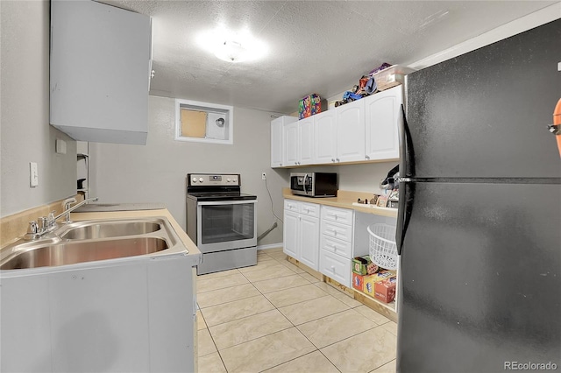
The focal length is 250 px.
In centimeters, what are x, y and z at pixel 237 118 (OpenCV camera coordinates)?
(-66, -105, 396)

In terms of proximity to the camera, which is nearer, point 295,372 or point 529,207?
point 529,207

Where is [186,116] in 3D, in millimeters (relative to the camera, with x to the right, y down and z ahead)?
(-1359, -1005, 3674)

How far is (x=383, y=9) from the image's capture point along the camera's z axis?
1669 millimetres

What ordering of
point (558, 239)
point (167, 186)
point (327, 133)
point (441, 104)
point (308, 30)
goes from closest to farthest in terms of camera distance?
point (558, 239), point (441, 104), point (308, 30), point (327, 133), point (167, 186)

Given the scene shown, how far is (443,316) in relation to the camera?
1.03 meters

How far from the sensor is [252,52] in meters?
2.24

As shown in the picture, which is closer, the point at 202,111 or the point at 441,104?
the point at 441,104

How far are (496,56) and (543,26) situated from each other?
123mm

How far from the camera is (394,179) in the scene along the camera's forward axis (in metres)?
2.10

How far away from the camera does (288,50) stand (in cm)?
221

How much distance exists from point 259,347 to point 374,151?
6.16 ft

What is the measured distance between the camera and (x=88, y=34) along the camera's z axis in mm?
1406

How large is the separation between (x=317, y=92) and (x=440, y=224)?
2.65 metres

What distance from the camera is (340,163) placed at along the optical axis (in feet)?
9.50

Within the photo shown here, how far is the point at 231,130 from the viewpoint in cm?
392

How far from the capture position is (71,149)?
1.87 m

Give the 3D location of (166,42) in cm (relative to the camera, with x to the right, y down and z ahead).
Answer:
(-93, -118, 209)

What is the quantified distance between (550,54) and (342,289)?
2.43 m

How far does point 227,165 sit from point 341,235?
2.12 m

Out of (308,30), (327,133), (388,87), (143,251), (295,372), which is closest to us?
(143,251)

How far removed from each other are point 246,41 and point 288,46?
13.9 inches

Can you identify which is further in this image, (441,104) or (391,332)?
(391,332)
